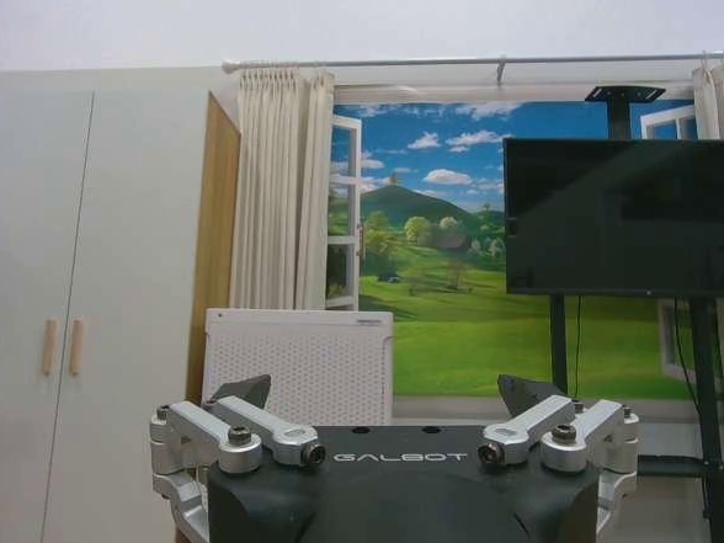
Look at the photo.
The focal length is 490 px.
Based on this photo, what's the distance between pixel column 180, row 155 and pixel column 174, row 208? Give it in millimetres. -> About 176 mm
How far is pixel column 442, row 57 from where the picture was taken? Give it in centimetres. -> About 209.3 cm
